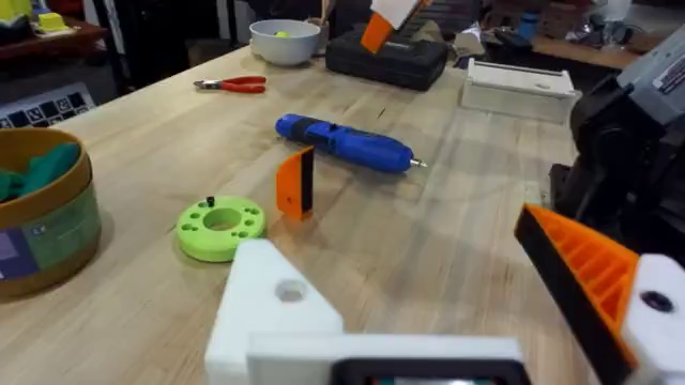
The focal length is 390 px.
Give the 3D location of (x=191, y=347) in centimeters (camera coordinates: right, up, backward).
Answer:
(-11.6, -11.8, -30.6)

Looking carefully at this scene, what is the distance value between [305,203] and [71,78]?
3425 millimetres

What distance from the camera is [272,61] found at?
0.84 meters

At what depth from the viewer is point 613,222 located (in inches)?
17.26

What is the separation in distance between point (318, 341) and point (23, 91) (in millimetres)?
3549

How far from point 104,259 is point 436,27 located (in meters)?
1.37

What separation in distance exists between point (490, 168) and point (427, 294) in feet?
0.88

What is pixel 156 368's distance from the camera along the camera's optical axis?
0.953 feet

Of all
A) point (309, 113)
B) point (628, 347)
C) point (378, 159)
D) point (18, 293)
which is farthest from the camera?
point (309, 113)

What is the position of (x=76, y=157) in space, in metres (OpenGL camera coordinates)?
(-0.231, 0.034, -0.343)

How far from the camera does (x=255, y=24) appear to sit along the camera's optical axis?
85.1 centimetres

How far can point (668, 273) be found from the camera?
14.7 centimetres

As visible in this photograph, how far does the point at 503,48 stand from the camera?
1.63 meters

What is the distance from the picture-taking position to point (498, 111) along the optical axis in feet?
2.37

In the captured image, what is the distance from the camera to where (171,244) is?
39.6 cm

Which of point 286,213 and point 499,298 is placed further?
point 286,213

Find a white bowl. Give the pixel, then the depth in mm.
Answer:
[284,41], 789 mm

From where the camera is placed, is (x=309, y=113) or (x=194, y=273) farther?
(x=309, y=113)
